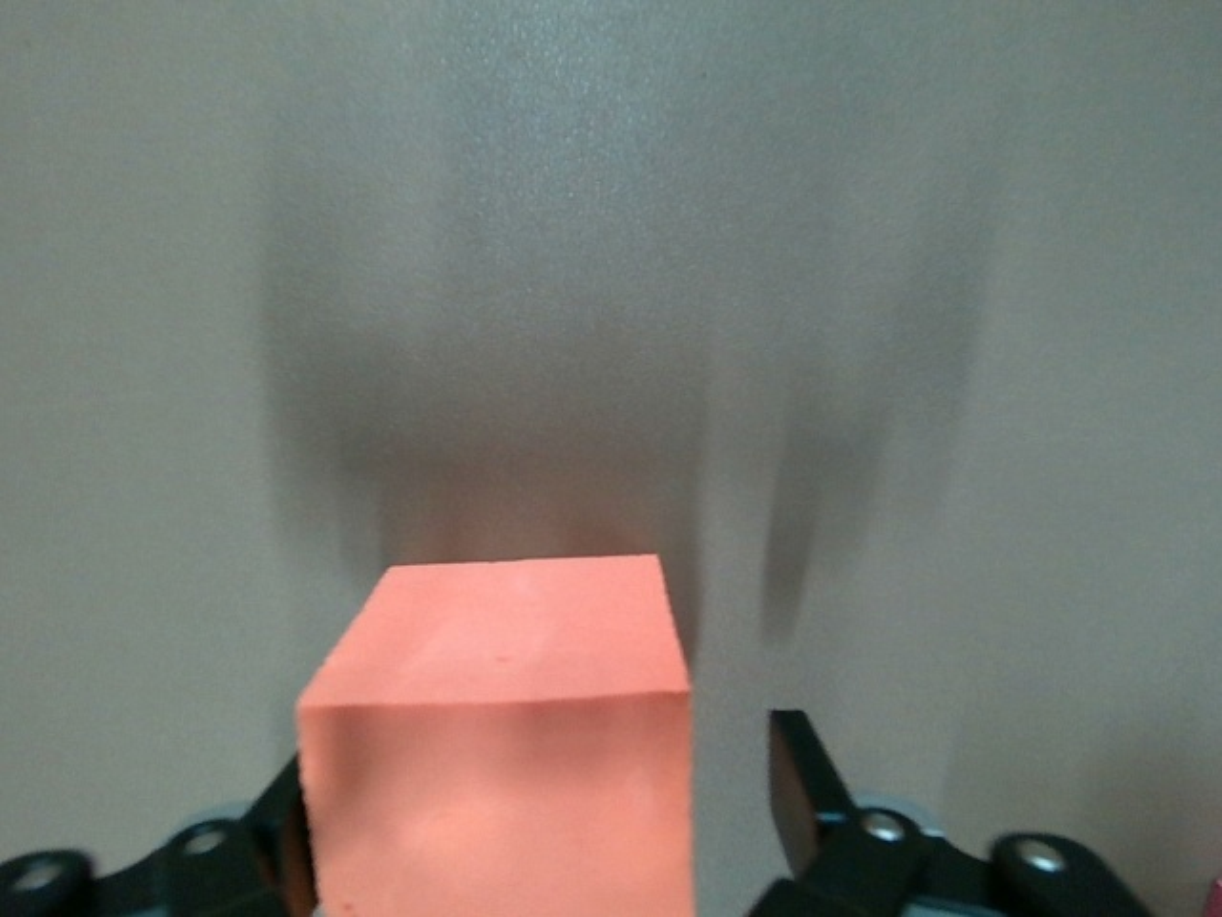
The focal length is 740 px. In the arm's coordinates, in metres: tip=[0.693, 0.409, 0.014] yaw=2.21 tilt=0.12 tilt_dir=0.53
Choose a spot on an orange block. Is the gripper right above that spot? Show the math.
Orange block: at (499, 747)
Spot straight below the gripper: (566, 730)
Error right in the picture ≈ -0.007 m
Error up in the picture ≈ 0.030 m, after correcting for the viewing angle (in raw pixels, the point is below the landing spot)
Picture right, in the arm's axes = (cos(yaw), sin(yaw)) = (cos(2.21), sin(2.21)) = (-0.597, 0.803)
Picture up, in the arm's axes = (-sin(yaw), cos(yaw)) = (-0.803, -0.597)
Move = error right × picture right + error up × picture up = -0.007 × (-0.597, 0.803) + 0.030 × (-0.803, -0.597) = (-0.020, -0.024) m
Target = tip + move = (0.693, 0.409) + (-0.020, -0.024) = (0.673, 0.385) m
Length of the move = √((-0.020)² + (-0.024)²) = 0.031 m
Lined up (within 0.02 m)? 0.031 ≥ 0.02, so no
